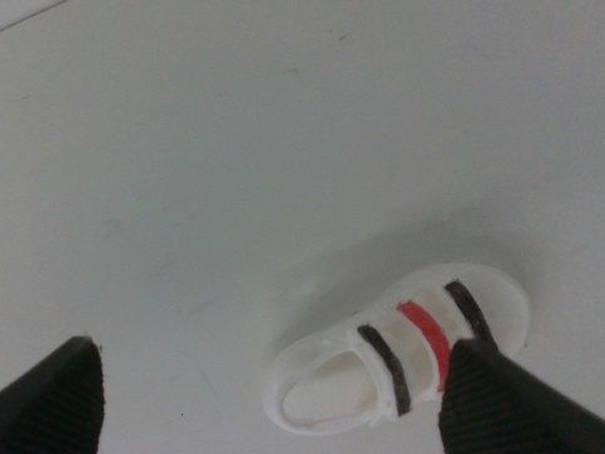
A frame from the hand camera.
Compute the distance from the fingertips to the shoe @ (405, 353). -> Approximately 15.2cm.
